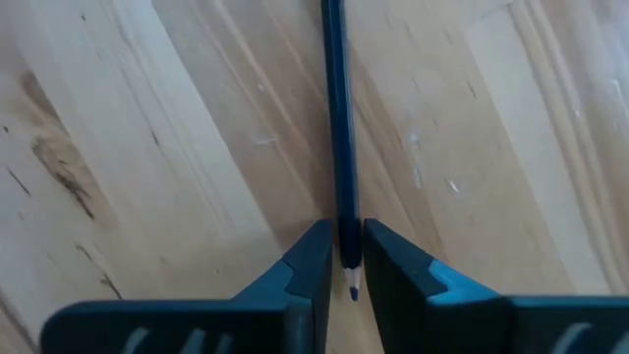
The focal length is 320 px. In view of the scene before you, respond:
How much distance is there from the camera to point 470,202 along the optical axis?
0.366ft

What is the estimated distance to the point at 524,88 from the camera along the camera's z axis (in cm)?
10.9

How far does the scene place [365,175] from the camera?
0.11 metres

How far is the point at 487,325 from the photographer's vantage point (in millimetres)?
40

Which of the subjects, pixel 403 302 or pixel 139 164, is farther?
pixel 139 164

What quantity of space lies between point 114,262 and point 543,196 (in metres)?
0.15

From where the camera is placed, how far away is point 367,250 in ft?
0.32

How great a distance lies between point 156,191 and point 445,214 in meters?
0.10

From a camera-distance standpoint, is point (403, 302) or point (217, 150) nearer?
point (403, 302)

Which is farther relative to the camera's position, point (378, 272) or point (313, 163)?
point (313, 163)

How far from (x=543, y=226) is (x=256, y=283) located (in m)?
0.11

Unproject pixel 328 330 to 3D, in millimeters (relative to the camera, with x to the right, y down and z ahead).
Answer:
(3, 54, 113)

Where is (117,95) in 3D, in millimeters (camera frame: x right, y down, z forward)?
(-66, -27, 102)

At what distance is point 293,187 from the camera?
0.11 meters

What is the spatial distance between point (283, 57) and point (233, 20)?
2.0 centimetres

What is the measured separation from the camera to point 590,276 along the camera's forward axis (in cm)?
11.6

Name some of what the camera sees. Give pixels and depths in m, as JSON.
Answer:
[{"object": "dark pencil", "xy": [337, 117], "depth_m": 0.102}]

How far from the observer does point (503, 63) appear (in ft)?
0.35
